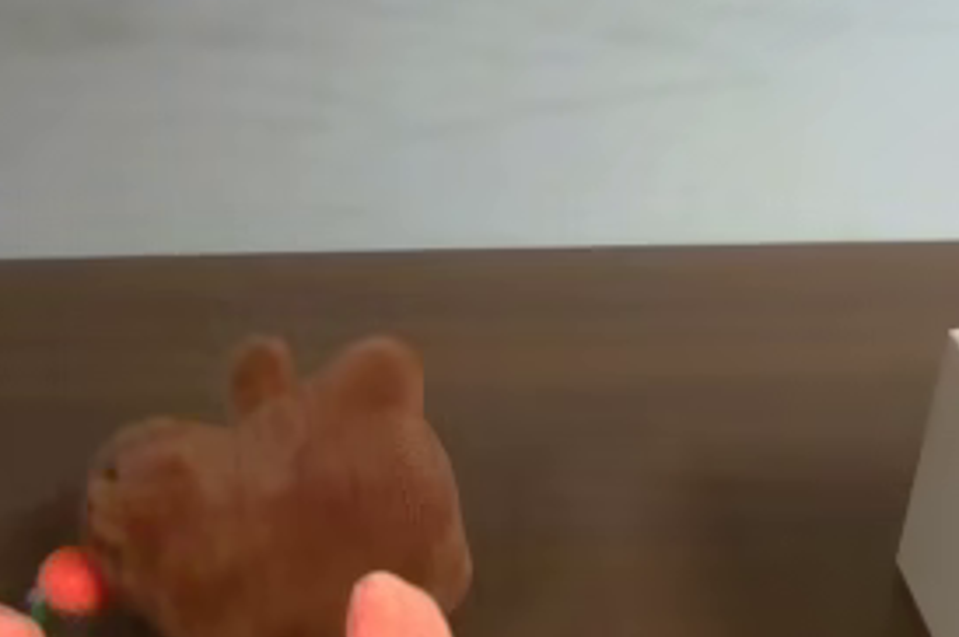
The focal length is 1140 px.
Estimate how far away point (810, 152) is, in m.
0.62
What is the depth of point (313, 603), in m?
0.32
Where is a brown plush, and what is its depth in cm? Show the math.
Pixel: (292, 498)
Endpoints: (100, 569), (437, 443)
Size in the image = √((437 - 100)² + (569 - 443)²) = 360 px
Actual size ≈ 10.9 cm
Depth = focal length × actual size / size in the image = 1140 × 10.9 / 360 = 34.5 cm
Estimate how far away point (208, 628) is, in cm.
32.5
